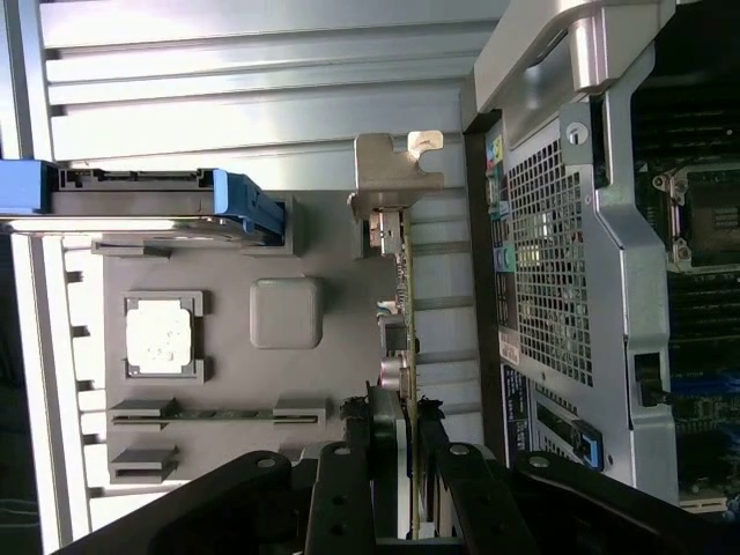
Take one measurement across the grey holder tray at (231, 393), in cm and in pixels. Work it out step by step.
Real span ≈ 19.9 cm
Edges: (106, 370), (376, 301)
Span in pixels = √((376 - 106)² + (370 - 301)²) = 279 px
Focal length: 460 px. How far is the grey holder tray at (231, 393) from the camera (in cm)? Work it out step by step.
Distance from the camera = focal length × real span / span in pixels = 460 × 19.9 / 279 = 32.8 cm
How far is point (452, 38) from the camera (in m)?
0.326
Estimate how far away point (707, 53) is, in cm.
26.5
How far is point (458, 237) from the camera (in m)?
0.332
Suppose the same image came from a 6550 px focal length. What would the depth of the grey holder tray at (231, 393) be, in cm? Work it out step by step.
Distance from the camera = focal length × real span / span in pixels = 6550 × 19.9 / 279 = 467.2 cm
